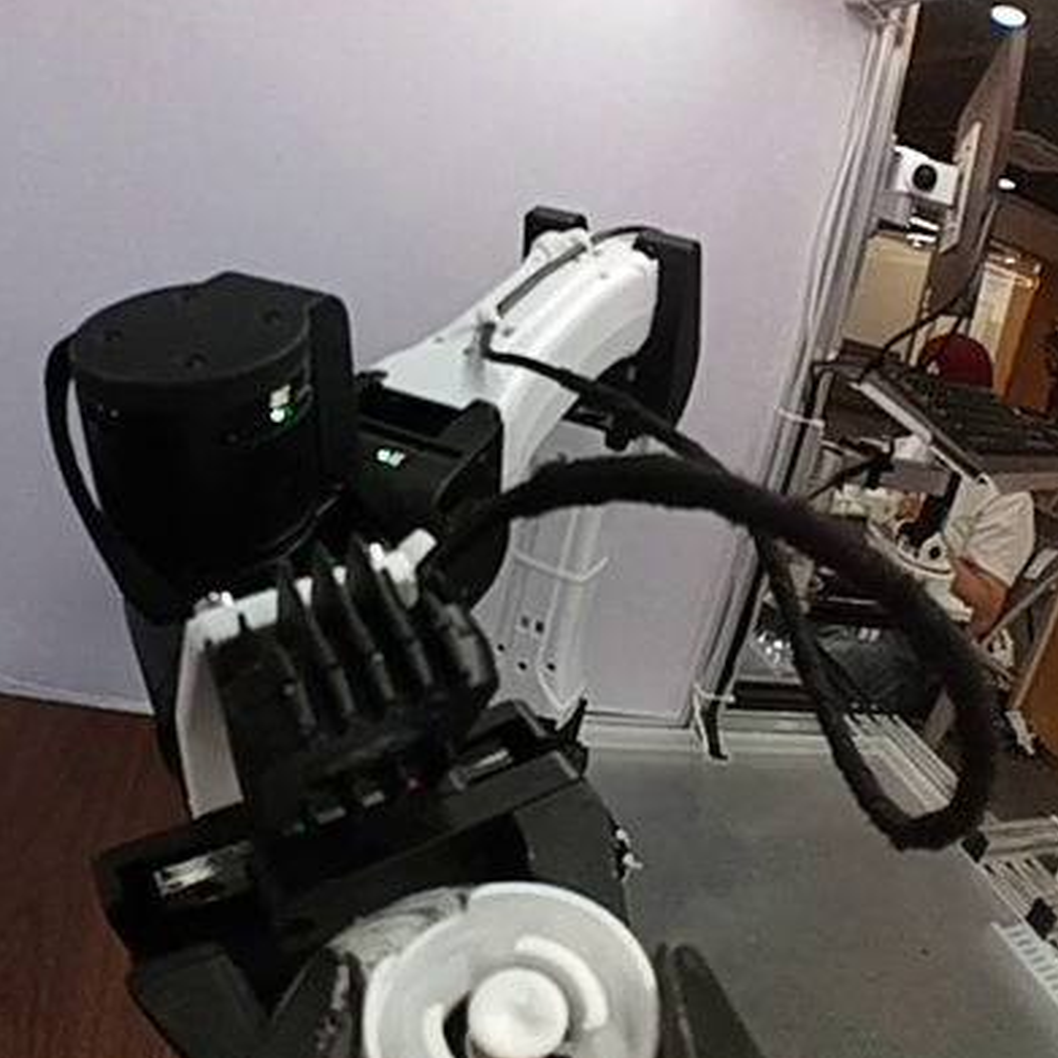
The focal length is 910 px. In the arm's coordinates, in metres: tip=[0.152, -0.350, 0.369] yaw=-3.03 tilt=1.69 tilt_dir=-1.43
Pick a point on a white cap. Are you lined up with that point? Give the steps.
White cap: at (512, 1021)
Spot straight below the gripper: (504, 991)
Gap right in the image ≈ -0.002 m
Gap up in the image ≈ -0.015 m
Image right, in the arm's axes = (cos(yaw), sin(yaw)) = (cos(-3.03), sin(-3.03)) = (-0.994, -0.111)
Image up, in the arm's axes = (-sin(yaw), cos(yaw)) = (0.111, -0.994)
Move = gap right · image right + gap up · image up = -0.002 · (-0.994, -0.111) + (-0.015) · (0.111, -0.994) = (0.000, 0.015) m
Target = tip + move = (0.152, -0.350) + (0.000, 0.015) = (0.152, -0.335) m
Distance to move = √(0.000² + 0.015²) = 0.015 m
Lined up (within 0.02 m)? 0.015 < 0.02, so yes
